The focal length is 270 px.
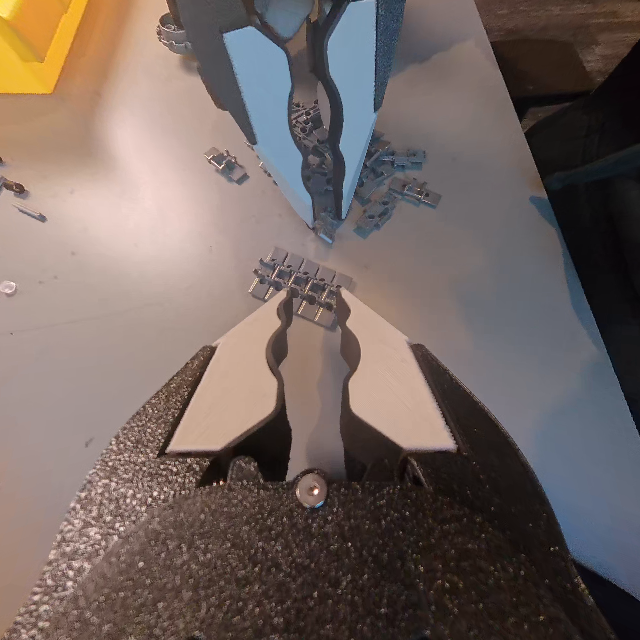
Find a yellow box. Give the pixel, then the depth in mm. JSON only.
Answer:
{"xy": [27, 45], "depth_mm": 195}

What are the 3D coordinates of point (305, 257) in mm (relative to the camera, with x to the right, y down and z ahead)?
(-10, -44, 189)

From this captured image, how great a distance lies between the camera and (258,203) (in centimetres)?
20.2

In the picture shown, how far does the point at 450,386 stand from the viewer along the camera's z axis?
8.0 centimetres

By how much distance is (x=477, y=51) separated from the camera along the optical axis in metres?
0.249

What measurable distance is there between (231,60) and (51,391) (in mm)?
204

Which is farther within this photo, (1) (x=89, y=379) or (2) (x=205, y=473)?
(1) (x=89, y=379)

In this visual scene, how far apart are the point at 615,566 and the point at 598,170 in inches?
8.76

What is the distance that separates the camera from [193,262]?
0.616 feet

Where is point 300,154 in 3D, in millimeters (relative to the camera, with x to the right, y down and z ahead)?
(-11, -92, 149)

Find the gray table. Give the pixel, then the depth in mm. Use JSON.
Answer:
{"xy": [104, 311], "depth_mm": 177}

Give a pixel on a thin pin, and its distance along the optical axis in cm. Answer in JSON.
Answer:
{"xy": [29, 211], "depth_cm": 19.3}

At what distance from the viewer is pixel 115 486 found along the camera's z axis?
5.6cm

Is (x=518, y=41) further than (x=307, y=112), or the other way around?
(x=518, y=41)

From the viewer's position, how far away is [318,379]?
165mm

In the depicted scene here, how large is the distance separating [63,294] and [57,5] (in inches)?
9.52

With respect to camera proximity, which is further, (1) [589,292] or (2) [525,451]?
(1) [589,292]

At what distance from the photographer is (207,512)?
4.9cm

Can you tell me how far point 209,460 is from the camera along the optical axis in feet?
0.200

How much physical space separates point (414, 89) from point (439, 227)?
5.51 inches
